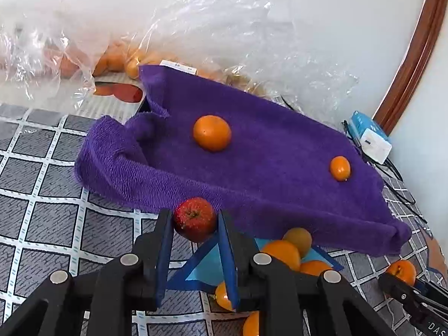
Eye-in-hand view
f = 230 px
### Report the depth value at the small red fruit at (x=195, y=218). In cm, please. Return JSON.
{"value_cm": 10.8}

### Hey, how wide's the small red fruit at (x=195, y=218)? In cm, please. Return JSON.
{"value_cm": 2.2}

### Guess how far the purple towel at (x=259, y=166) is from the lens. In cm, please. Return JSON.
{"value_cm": 25.3}

